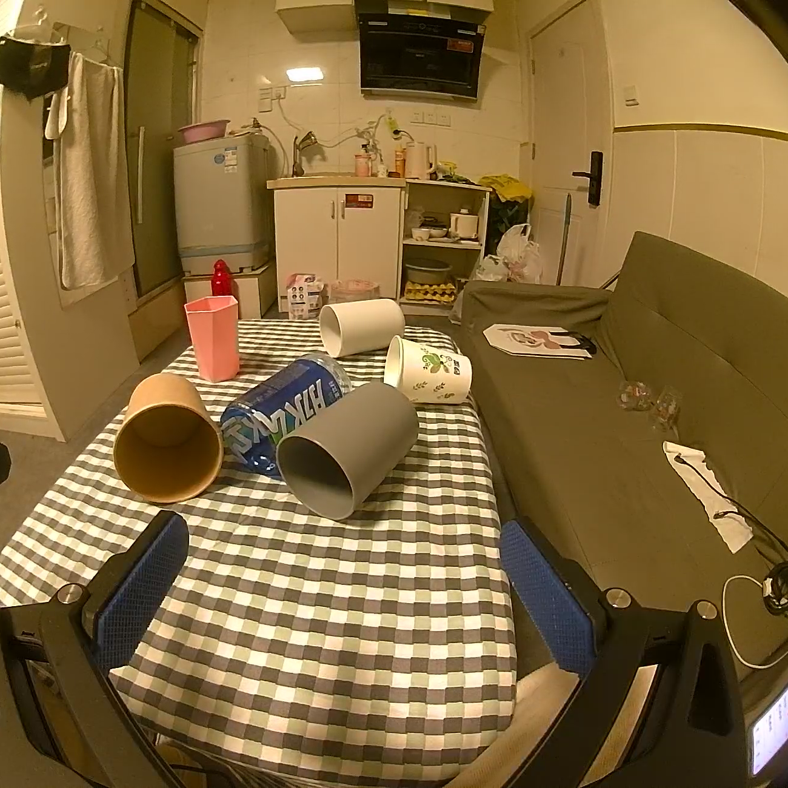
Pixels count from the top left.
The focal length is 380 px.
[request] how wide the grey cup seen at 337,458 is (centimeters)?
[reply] 6.4
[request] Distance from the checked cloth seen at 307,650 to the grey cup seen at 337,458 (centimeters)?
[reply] 11.9
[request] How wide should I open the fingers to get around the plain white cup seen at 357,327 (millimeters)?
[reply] 66
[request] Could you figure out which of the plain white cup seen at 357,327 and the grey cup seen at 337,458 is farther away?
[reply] plain white cup
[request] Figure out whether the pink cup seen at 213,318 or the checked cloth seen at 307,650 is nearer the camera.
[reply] checked cloth
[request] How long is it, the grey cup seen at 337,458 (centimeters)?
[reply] 11.4
